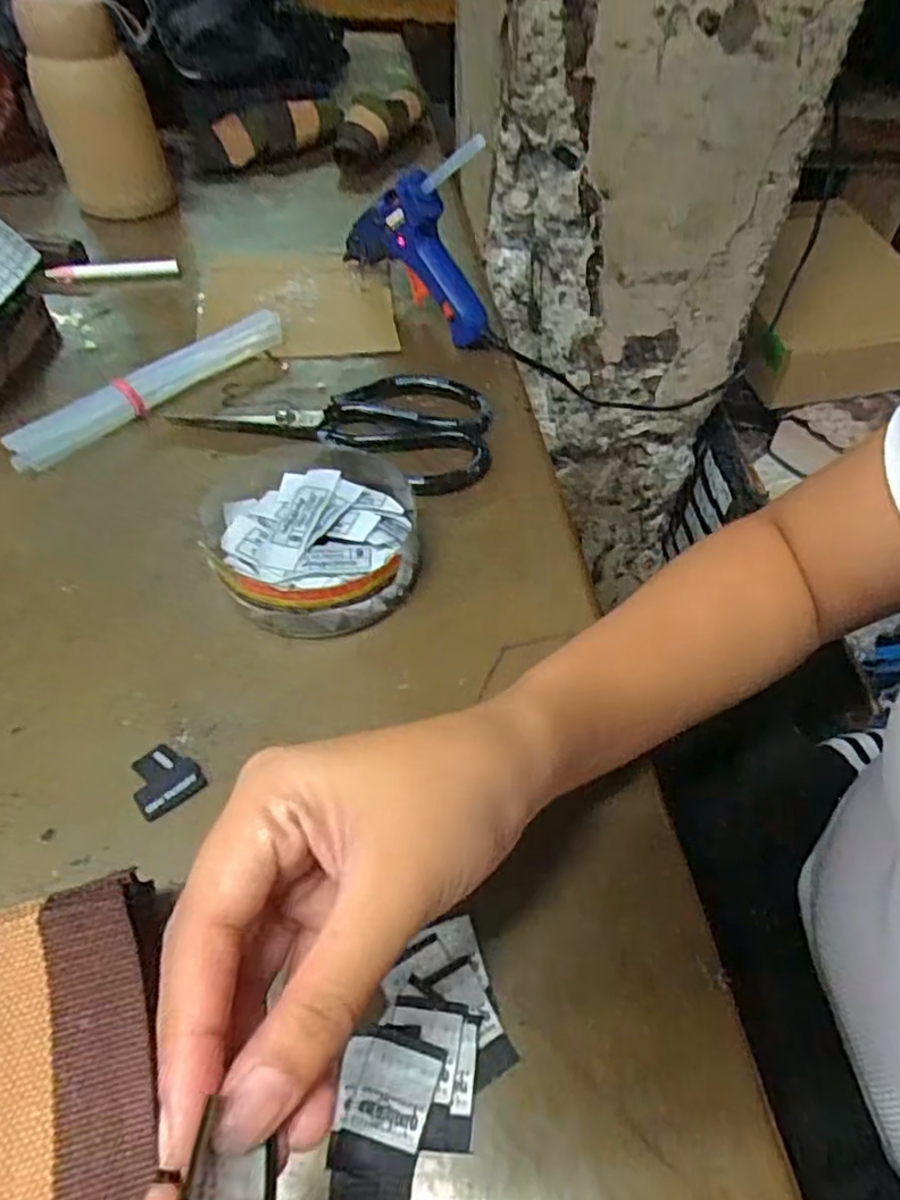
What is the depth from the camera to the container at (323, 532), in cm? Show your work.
Edge pixels: (202, 543), (420, 543)
Real size across the line of sight ≈ 10.9 cm
Apparent size = 420 - 202 = 218 px
Focal length ≈ 690 px
Depth = focal length * real size / apparent size = 690 * 10.9 / 218 = 34.5 cm
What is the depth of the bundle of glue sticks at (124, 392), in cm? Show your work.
Edge pixels: (11, 460), (280, 323)
Real size across the line of sight ≈ 18.4 cm
Apparent size = sqrt((280 - 11)^2 + (460 - 323)^2) = 302 px
Depth = focal length * real size / apparent size = 690 * 18.4 / 302 = 42.0 cm
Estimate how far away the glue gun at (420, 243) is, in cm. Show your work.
Edge pixels: (473, 135), (473, 348)
Real size across the line of sight ≈ 14.4 cm
Apparent size = 348 - 135 = 213 px
Depth = focal length * real size / apparent size = 690 * 14.4 / 213 = 46.6 cm
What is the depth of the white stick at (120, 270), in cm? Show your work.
Edge pixels: (44, 275), (180, 268)
Real size across the line of sight ≈ 10.0 cm
Apparent size = sqrt((180 - 44)^2 + (275 - 268)^2) = 136 px
Depth = focal length * real size / apparent size = 690 * 10.0 / 136 = 50.7 cm
